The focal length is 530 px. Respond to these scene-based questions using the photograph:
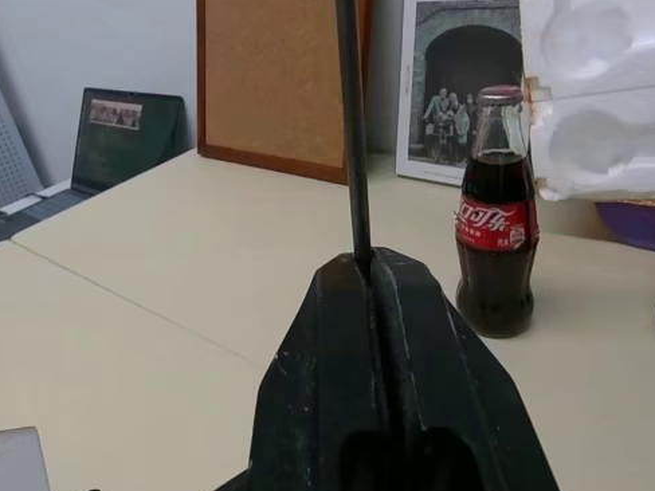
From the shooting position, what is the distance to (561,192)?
0.459 meters

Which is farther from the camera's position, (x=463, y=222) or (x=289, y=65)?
(x=289, y=65)

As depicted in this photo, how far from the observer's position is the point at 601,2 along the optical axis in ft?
1.363

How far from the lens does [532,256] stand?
1.217 feet

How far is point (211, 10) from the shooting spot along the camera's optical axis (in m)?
0.710

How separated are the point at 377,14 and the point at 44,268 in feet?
1.564

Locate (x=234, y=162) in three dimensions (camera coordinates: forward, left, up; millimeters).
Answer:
(745, 133, 118)

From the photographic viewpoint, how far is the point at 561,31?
429 mm

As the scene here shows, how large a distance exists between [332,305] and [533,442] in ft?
0.098

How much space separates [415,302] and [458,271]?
0.407 metres

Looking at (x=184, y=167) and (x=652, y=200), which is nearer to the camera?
(x=652, y=200)

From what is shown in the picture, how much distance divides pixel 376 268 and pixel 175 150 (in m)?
0.931

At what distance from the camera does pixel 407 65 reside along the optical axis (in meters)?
0.601

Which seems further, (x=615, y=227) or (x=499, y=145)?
(x=615, y=227)

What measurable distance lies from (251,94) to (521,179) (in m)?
0.453

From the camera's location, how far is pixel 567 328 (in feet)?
1.303

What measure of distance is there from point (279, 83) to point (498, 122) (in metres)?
0.398

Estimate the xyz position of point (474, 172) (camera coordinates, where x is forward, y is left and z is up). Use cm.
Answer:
(35.3, -9.8, 4.9)

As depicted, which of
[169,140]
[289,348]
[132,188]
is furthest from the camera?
[169,140]

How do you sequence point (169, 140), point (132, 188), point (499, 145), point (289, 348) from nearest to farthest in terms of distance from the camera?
point (289, 348), point (499, 145), point (132, 188), point (169, 140)

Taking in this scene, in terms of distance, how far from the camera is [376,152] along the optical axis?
2.341ft

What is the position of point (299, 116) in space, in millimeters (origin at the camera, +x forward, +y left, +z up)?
(663, 35, 165)

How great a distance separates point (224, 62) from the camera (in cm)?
71.7
